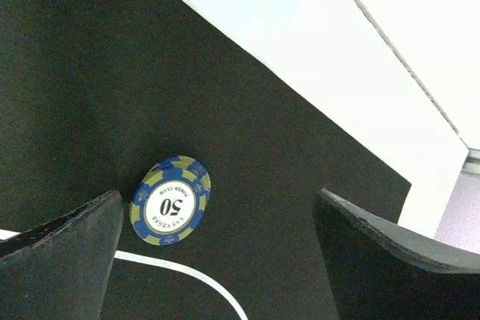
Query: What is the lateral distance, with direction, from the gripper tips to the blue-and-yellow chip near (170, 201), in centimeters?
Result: 2 left
